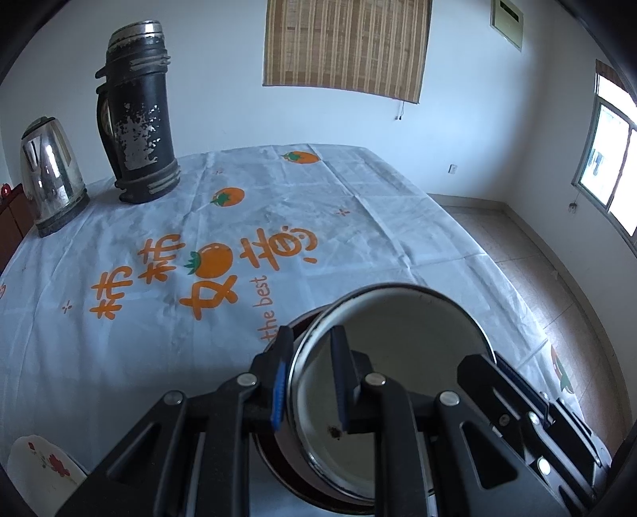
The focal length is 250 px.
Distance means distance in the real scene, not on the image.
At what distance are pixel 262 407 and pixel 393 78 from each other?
2014 millimetres

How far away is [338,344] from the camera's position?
0.329ft

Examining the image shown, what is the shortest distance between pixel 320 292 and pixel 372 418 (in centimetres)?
17.5

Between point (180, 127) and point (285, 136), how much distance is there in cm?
74.6

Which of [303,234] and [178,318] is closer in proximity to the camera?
[178,318]

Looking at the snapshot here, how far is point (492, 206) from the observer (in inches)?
93.89

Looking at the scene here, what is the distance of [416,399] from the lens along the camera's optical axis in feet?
0.231

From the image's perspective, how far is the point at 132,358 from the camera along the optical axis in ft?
0.533

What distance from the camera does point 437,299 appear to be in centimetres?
11.7

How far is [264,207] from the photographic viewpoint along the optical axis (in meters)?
0.339

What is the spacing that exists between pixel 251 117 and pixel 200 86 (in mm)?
429

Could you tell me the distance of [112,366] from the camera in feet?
0.499

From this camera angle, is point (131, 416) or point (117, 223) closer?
point (131, 416)

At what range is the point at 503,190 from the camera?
7.384 ft

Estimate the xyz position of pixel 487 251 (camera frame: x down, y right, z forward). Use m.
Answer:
(-0.188, 1.587, 1.770)

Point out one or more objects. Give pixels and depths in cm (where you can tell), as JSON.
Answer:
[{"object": "table", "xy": [358, 223], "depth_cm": 32.9}, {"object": "flowered plate", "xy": [40, 473]}]

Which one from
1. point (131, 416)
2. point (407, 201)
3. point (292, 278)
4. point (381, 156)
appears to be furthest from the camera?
point (381, 156)

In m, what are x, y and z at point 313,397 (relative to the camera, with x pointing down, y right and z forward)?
(0.062, 0.001, 0.109)
